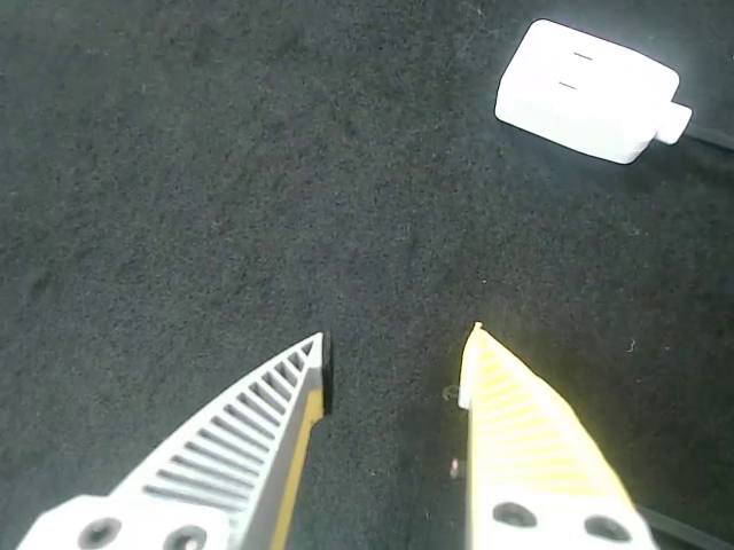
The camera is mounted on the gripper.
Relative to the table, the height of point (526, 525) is 8.4cm.
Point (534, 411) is 6.1cm above the table.
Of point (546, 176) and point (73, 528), point (73, 528) is higher.
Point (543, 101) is 1.9cm above the table.
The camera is 16.8cm above the table.
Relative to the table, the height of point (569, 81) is 2.0cm.
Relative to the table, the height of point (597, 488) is 7.8cm.
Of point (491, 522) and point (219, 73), point (219, 73) is lower.
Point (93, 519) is 9.5cm above the table.
